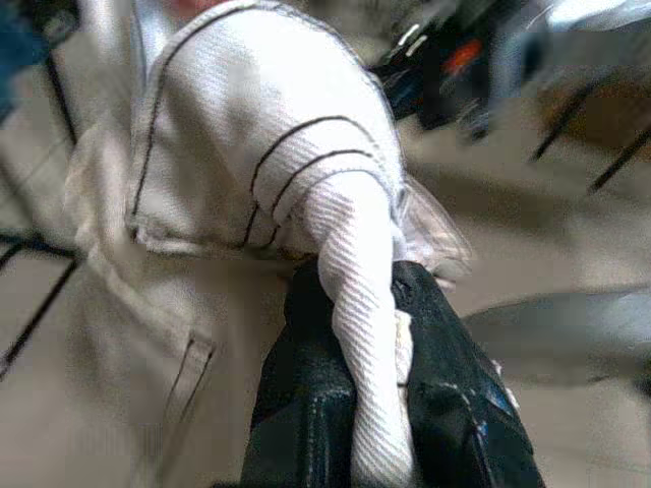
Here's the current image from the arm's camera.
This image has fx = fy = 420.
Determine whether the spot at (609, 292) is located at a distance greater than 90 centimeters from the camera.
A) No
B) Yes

A

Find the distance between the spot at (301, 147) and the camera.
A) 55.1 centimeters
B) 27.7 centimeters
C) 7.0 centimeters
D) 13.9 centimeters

C

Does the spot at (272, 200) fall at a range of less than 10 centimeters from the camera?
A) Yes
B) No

A

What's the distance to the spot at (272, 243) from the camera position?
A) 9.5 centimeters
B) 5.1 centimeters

A

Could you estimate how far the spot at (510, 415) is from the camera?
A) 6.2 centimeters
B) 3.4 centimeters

A

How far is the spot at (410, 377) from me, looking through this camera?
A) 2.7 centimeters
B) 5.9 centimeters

B

